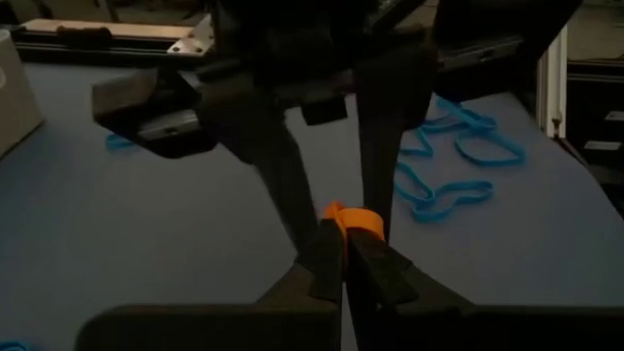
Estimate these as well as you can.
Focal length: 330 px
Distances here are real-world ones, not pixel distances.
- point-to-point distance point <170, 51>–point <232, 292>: 355 mm
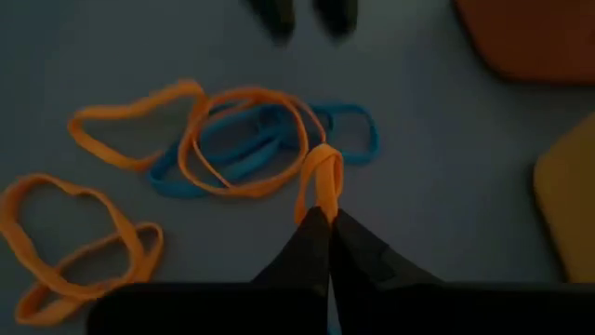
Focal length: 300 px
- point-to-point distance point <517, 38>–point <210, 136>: 207 mm
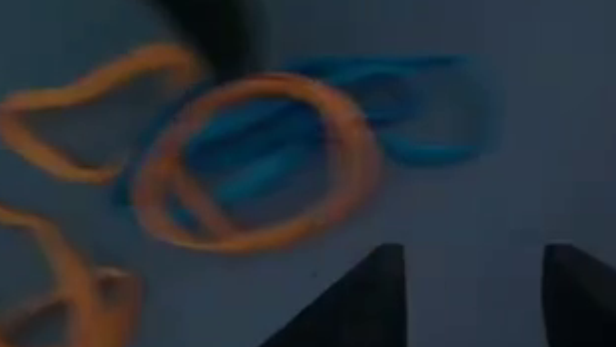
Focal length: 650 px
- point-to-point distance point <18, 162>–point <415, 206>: 136 mm
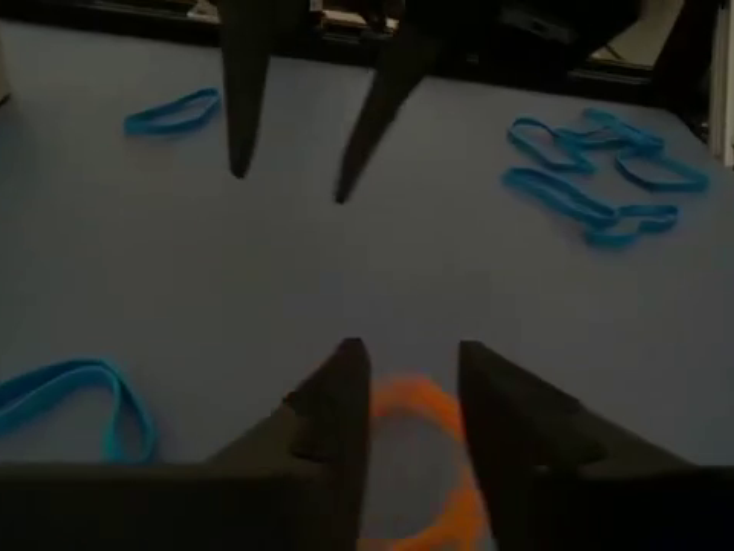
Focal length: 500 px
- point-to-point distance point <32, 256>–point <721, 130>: 480 mm
